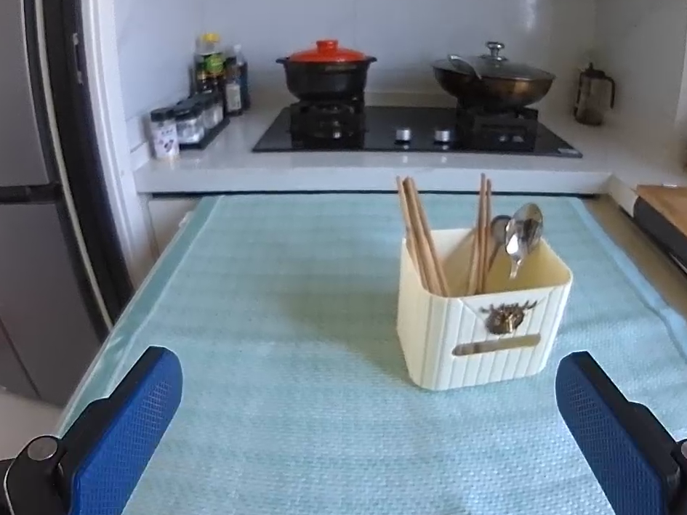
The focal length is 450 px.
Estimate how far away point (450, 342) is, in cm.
40.9
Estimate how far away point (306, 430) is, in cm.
39.9
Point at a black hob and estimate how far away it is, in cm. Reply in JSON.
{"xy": [303, 126], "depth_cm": 104.6}
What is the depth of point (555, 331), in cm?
42.9
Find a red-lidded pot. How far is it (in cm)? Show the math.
Position in the image: (327, 71)
Edges: (285, 71), (367, 69)
Apparent span = sqrt((367 - 285)^2 + (71 - 69)^2) = 82 px
Real span: about 19.8 cm
Distance = focal length * real span / apparent span = 450 * 19.8 / 82 = 108.7 cm
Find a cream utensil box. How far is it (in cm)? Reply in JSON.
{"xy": [493, 336], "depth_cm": 41.4}
